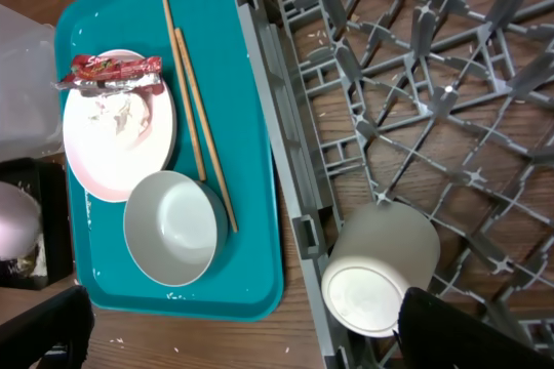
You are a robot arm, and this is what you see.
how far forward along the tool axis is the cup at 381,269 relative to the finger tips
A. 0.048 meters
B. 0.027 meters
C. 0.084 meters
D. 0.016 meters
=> C
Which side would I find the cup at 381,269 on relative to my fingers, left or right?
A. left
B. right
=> B
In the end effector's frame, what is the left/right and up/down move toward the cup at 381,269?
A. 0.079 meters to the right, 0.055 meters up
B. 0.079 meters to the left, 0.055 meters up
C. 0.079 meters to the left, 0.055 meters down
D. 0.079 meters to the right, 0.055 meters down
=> D
